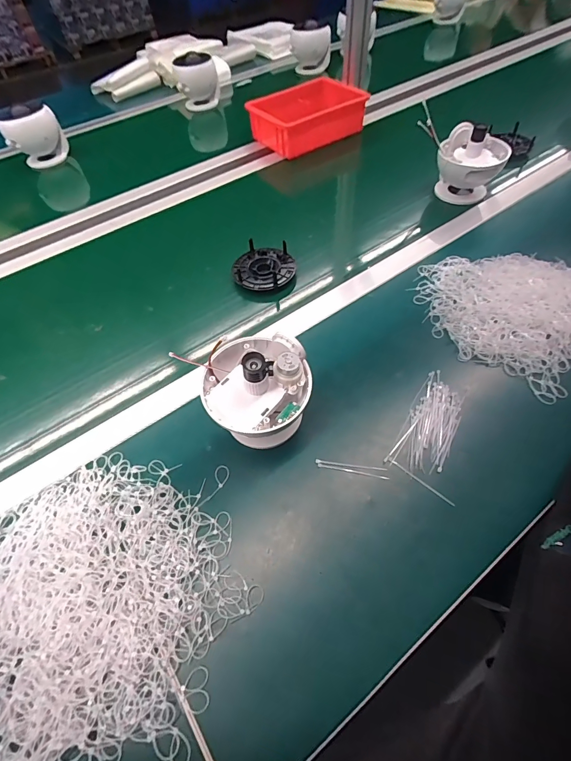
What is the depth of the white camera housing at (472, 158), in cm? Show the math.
Endpoints: (487, 126), (440, 199)
True span: about 16.1 cm
Span in the image = sqrt((487 - 440)^2 + (199 - 126)^2) = 87 px
Focal length: about 360 px
Distance = focal length * true span / span in the image = 360 * 16.1 / 87 = 66.6 cm
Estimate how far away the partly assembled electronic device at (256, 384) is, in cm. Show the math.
Endpoints: (256, 336), (256, 449)
True span: about 12.7 cm
Span in the image = 449 - 336 = 113 px
Distance = focal length * true span / span in the image = 360 * 12.7 / 113 = 40.5 cm
